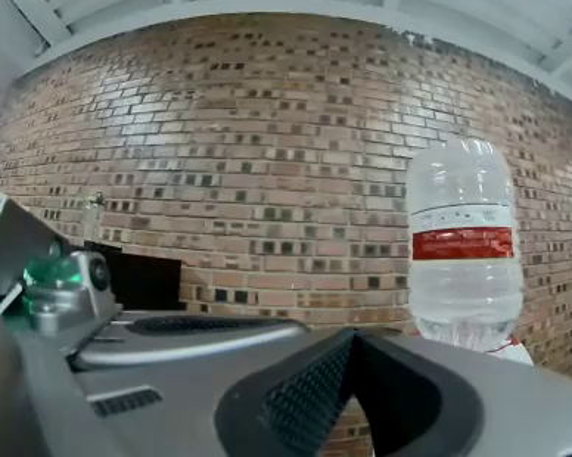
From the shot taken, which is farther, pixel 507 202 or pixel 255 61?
pixel 255 61

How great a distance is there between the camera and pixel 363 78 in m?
0.884

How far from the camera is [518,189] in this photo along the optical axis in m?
0.704

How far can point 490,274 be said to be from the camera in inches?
10.17

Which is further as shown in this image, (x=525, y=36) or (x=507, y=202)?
(x=525, y=36)

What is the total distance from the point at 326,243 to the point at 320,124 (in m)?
0.495

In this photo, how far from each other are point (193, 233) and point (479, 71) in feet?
5.893

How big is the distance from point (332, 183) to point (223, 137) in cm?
48.9

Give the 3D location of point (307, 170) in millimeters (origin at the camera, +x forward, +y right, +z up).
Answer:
(836, 76, 223)

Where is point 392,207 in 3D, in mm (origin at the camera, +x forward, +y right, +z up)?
(775, 403, 81)

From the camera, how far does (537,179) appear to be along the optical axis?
69.1 cm

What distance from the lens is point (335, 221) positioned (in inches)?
31.19

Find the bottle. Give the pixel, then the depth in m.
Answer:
(463,249), 0.288 m

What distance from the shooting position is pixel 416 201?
1.270ft

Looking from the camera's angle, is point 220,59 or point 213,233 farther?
point 220,59

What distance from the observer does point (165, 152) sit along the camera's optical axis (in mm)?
923

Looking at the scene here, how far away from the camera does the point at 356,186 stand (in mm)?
804

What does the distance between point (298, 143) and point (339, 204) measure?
29.7cm
